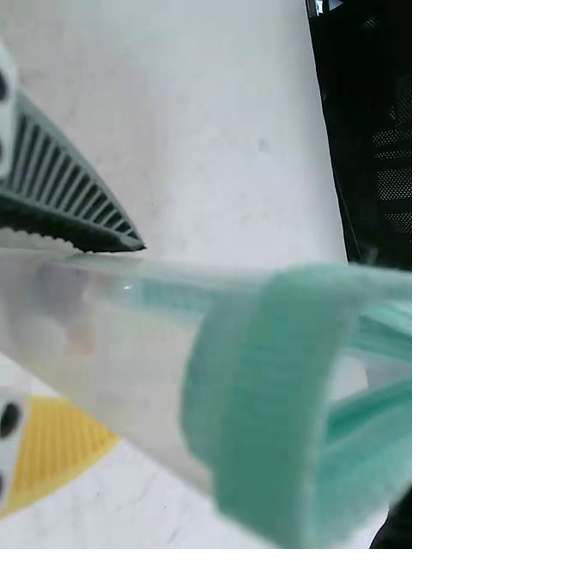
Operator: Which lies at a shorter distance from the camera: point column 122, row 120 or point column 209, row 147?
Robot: Point column 122, row 120
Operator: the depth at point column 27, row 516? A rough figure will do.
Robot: 23 cm
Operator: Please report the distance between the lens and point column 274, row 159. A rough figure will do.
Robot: 38 cm
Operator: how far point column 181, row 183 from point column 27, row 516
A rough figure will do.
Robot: 24 cm
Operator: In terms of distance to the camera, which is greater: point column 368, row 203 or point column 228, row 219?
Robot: Point column 368, row 203
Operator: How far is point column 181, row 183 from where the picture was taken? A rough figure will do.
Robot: 30 cm
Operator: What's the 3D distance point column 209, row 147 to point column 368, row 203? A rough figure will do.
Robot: 32 cm
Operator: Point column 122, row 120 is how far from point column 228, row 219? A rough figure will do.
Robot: 12 cm
